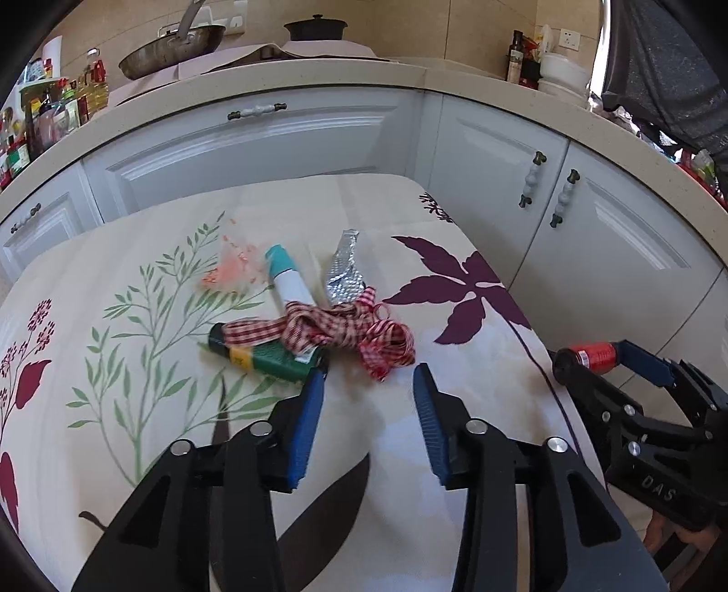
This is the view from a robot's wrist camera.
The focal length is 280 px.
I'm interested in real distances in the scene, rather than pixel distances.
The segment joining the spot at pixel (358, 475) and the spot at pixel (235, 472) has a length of 7.2 centimeters.
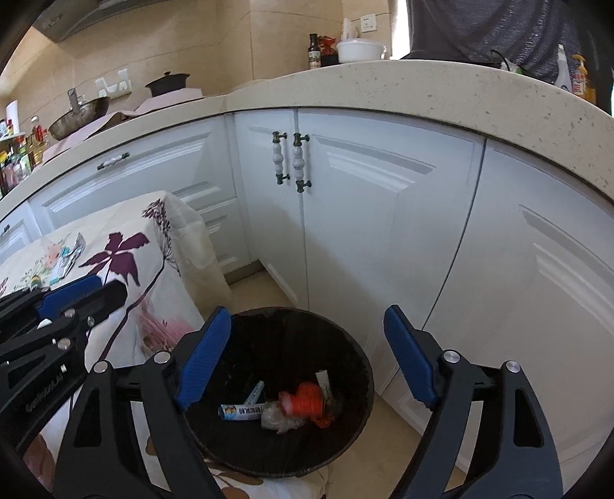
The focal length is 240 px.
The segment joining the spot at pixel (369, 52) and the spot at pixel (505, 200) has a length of 74.7 centimeters.
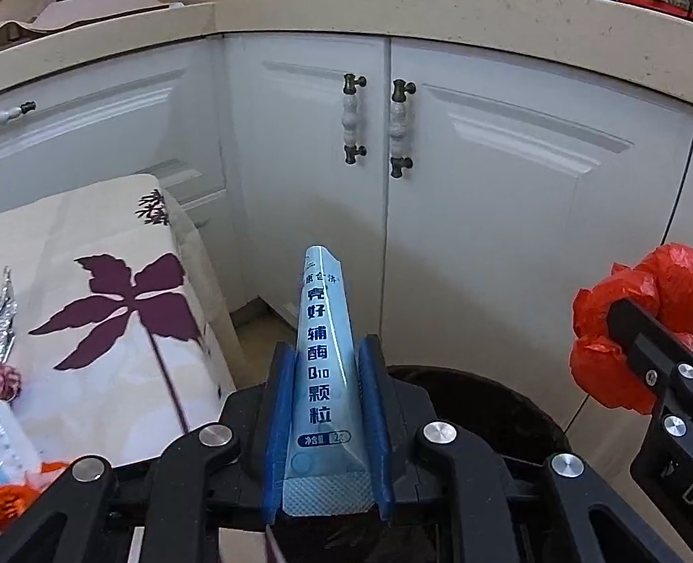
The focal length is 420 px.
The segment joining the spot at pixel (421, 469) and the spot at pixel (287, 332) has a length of 94.6 centimeters.
